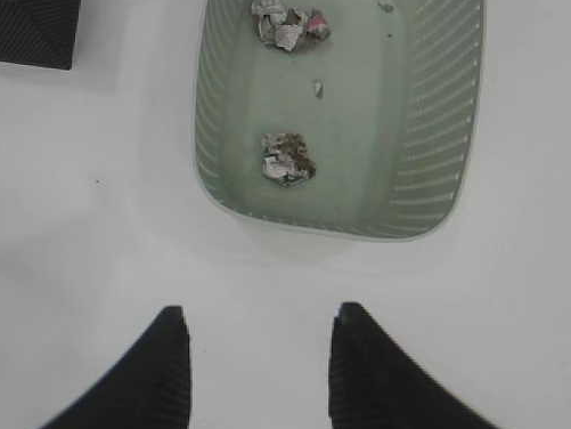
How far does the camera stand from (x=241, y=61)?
1.297 feet

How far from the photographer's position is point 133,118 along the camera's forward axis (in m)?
0.39

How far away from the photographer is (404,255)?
1.302 feet

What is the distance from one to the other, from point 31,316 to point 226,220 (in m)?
0.14

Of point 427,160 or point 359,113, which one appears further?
point 359,113

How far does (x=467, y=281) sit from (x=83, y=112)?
11.50 inches

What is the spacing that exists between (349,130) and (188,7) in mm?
146

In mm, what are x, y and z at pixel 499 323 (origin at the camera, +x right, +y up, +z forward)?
(148, -75, 399)

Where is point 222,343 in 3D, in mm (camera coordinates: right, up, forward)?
(-42, -86, 375)

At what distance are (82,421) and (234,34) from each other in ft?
1.13

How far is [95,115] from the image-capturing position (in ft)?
1.25

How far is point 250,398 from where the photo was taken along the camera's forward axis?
1.223ft

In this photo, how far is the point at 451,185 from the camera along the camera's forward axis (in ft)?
1.05

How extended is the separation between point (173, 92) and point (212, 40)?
7.5 centimetres

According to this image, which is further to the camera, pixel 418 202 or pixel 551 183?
pixel 551 183

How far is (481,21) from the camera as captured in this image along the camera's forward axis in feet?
1.06

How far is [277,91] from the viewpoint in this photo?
15.63 inches

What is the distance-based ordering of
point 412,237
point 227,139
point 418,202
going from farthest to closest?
point 227,139 > point 418,202 > point 412,237

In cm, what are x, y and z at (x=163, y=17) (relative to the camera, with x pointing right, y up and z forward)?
(-8.7, 14.1, 39.6)

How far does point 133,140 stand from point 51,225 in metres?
0.08

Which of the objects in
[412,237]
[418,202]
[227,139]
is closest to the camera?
[412,237]

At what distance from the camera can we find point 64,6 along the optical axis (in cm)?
35.3

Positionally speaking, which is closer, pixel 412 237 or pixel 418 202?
pixel 412 237
